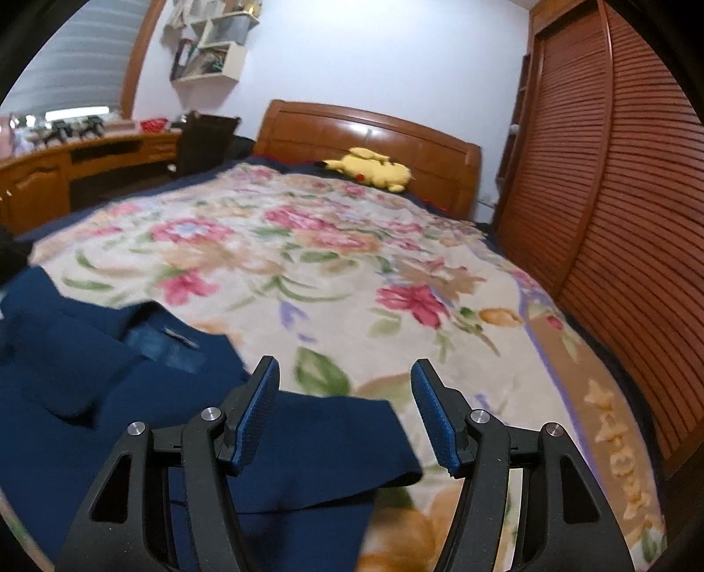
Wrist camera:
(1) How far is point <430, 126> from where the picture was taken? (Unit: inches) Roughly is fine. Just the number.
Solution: 57
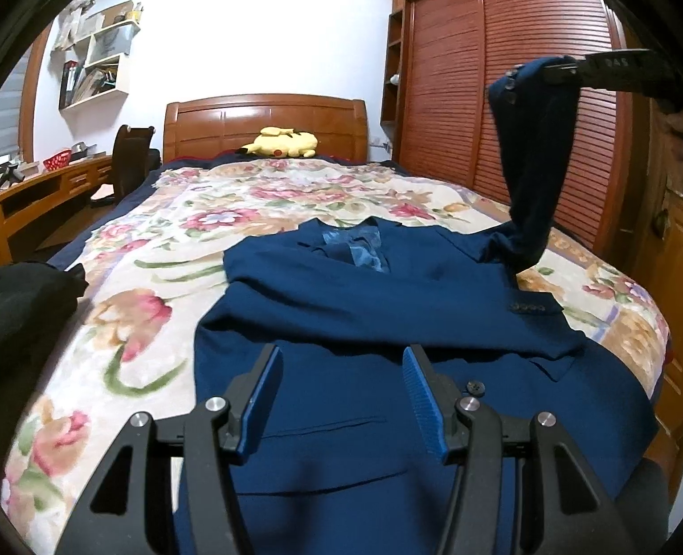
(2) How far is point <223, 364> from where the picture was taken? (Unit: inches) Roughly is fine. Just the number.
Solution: 9
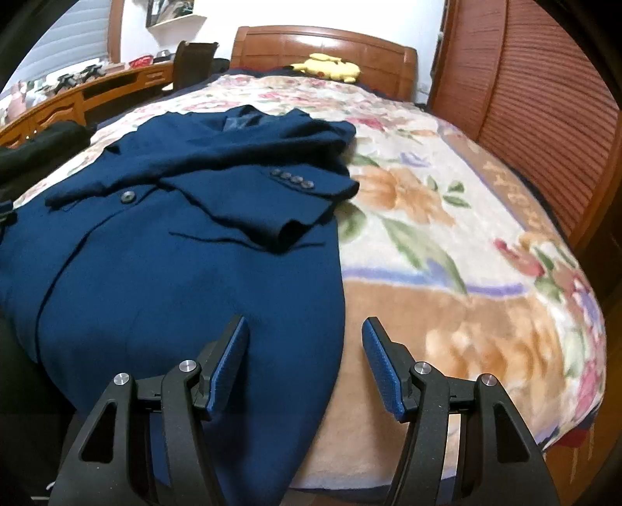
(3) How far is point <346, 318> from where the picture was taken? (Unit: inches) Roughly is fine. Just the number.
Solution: 6
